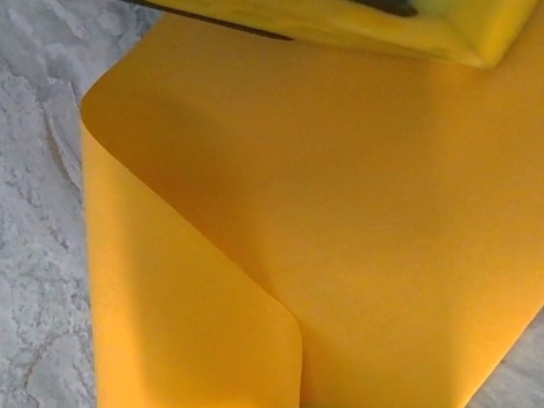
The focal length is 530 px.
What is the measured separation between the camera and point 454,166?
86 millimetres

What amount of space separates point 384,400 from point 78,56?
111 millimetres

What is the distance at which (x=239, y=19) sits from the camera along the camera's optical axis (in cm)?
8.8

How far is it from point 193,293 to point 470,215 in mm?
52

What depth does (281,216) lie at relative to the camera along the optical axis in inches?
3.93

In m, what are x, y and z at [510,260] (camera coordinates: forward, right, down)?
(0.081, 0.038, 0.009)

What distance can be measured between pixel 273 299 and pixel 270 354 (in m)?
0.01

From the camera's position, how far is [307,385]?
9.3cm

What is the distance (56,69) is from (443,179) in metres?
0.11

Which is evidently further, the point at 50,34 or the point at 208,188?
the point at 50,34

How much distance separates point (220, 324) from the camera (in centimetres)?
9.9

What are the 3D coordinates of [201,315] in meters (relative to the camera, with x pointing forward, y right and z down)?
(0.100, -0.013, 0.021)

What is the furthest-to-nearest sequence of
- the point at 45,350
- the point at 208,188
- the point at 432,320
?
1. the point at 45,350
2. the point at 208,188
3. the point at 432,320

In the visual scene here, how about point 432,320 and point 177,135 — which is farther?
point 177,135

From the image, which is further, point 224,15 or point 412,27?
point 224,15

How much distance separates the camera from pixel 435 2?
0.183ft

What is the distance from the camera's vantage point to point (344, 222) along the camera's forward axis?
9.4 cm

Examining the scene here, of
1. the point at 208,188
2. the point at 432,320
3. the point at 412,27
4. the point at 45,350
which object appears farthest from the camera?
the point at 45,350

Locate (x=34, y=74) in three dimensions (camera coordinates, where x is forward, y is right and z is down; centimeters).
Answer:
(14.6, -6.4, -3.4)

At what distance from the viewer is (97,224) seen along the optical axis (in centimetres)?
11.1

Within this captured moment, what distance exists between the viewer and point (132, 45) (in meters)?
0.13
